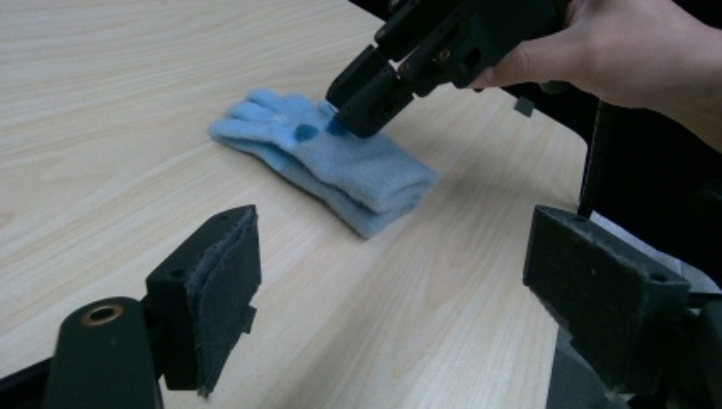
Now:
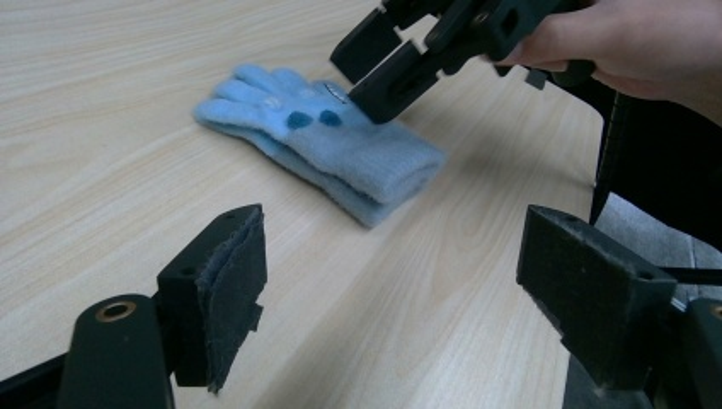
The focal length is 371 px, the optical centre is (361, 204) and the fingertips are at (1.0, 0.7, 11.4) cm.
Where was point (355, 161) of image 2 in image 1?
[354, 173]
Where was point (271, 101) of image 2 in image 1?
[280, 118]
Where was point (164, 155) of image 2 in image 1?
[181, 171]
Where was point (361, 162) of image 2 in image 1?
[359, 174]
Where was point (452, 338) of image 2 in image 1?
[443, 343]
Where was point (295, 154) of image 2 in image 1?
[300, 165]
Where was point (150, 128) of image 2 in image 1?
[168, 146]
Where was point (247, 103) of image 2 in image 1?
[259, 121]
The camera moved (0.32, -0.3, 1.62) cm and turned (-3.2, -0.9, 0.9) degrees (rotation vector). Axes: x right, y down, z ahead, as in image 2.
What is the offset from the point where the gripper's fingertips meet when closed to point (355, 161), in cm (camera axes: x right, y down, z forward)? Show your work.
Same point in image 1: (354, 173)
Lens distortion: small
With the camera's turn undone = (354, 173) rotated by (3.2, 0.9, -0.9) degrees = (359, 152)
Shift in y = 152 − 161 = -9 px, too small to triangulate
Depth ≈ 18.5 cm
Right of the camera = (x − centre x) × depth / focal length = (355 − 361) × 18.5 / 371 = -0.3 cm
Down from the camera = (y − centre y) × depth / focal length = (161 − 204) × 18.5 / 371 = -2.1 cm
From the fingertips = (right, down, depth) − fingertips = (-0.3, -2.1, 18.5) − (1.0, 0.7, 11.4) = (-1.3, -2.8, 7.1) cm
Would the fingertips close on that exact spot? no
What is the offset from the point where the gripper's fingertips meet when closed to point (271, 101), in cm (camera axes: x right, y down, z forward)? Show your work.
Same point in image 1: (280, 118)
Lens distortion: small
With the camera's turn undone = (280, 118) rotated by (3.2, 0.9, -0.9) degrees = (283, 97)
Shift in x = 283 − 271 = 12 px
Pixels from centre = 283 − 361 = -78 px
Depth = (focal length × move right − pixels from centre × move ahead) / shift = (371 × 0.32 − (-78) × 1.62) / 12 = (118.72 − (-126.36)) / 12 = 245.08 / 12 = 20.4 cm
Right of the camera = (x − centre x) × depth / focal length = (271 − 361) × 20.4 / 371 = -4.9 cm
Down from the camera = (y − centre y) × depth / focal length = (101 − 204) × 20.4 / 371 = -5.7 cm
From the fingertips = (right, down, depth) − fingertips = (-4.9, -5.7, 20.4) − (1.0, 0.7, 11.4) = (-5.9, -6.4, 9.0) cm
Would the fingertips close on that exact spot? no
